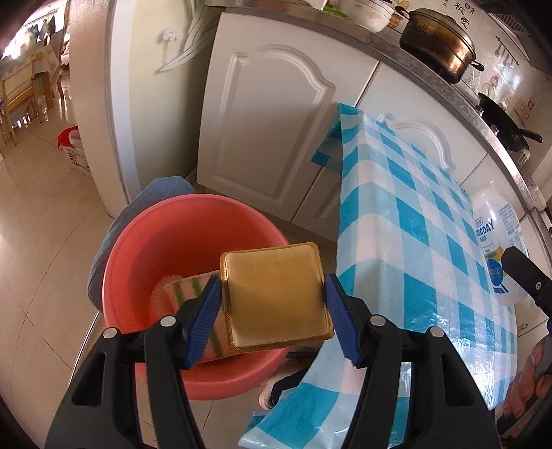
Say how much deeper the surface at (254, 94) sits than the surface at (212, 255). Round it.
about 16cm
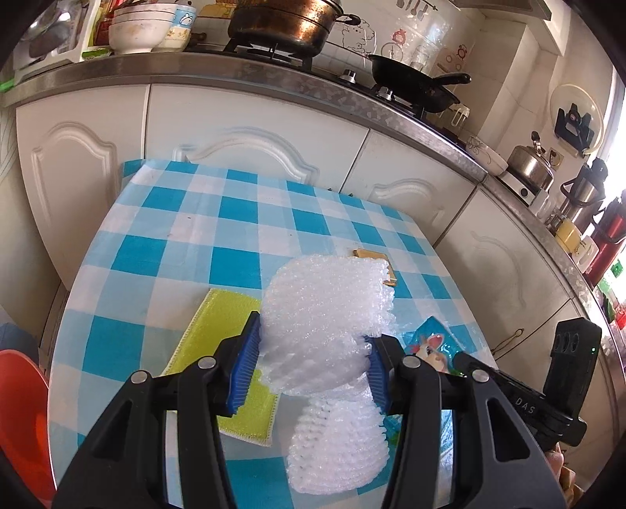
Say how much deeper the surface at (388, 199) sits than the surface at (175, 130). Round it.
about 22cm
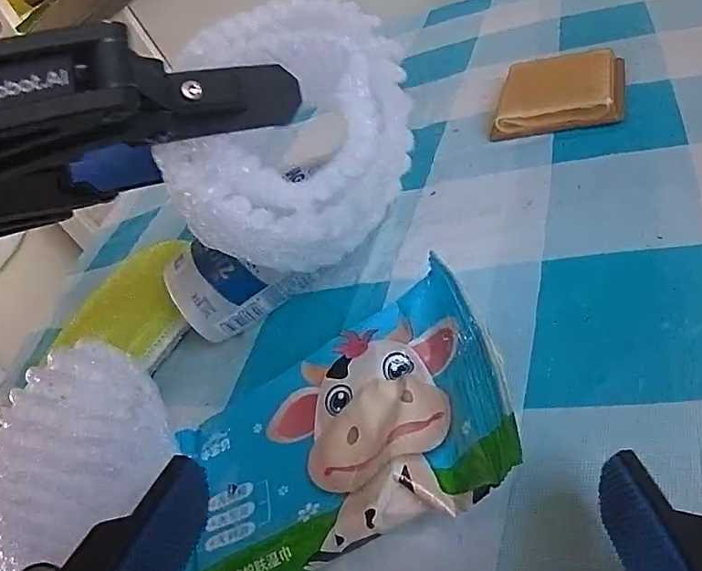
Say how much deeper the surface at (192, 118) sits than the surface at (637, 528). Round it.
about 5cm
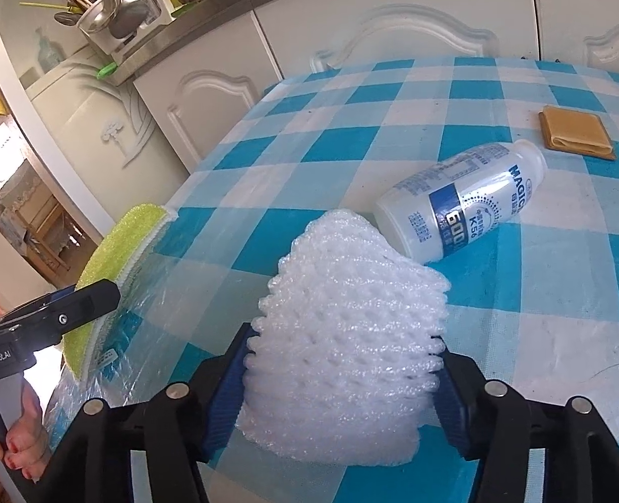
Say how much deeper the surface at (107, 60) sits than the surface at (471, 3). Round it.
about 30cm
